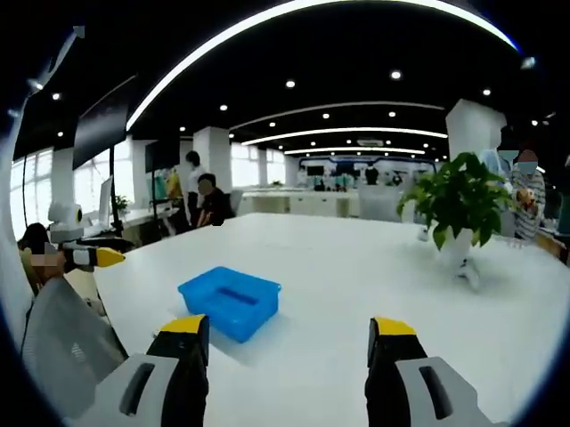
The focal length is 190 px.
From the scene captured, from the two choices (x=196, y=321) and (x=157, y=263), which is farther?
(x=157, y=263)

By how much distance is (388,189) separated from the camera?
1.606 m

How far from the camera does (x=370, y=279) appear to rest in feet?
1.366

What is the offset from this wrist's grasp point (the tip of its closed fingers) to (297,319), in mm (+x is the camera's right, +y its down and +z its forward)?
(14, 98, 176)

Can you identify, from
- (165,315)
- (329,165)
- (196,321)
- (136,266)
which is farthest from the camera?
(329,165)

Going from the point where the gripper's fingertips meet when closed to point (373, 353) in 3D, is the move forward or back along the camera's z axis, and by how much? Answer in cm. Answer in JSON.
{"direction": "back", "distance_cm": 2.5}

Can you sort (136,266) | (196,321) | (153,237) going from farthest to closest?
(153,237), (136,266), (196,321)

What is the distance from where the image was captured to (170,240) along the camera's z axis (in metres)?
0.727

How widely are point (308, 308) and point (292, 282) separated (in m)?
0.104

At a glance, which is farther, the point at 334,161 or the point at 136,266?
the point at 334,161

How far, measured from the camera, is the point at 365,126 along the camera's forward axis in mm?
3831

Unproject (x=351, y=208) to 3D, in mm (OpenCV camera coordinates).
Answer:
(1236, -376, 3522)

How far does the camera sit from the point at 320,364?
0.204 metres

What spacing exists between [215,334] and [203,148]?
4.251m

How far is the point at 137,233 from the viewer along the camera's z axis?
2.124 metres

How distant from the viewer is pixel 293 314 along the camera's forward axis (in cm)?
31.5

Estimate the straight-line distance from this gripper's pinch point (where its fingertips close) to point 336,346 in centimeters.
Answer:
17.2

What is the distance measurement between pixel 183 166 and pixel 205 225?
89.35 inches

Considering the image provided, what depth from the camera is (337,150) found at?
16.003 feet

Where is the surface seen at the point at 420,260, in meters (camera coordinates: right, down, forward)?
(0.425, 0.103, 0.489)

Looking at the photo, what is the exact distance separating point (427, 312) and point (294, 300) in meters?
0.275

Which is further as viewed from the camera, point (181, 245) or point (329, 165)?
point (329, 165)

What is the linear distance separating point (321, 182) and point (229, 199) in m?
3.230

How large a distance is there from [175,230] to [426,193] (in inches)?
99.34

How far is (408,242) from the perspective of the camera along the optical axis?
0.651m

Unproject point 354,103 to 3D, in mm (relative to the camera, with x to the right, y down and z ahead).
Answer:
(1250, -2352, 2847)

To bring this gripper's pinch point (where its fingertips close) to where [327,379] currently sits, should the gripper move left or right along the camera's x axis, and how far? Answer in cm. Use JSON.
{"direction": "right", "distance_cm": 4.6}
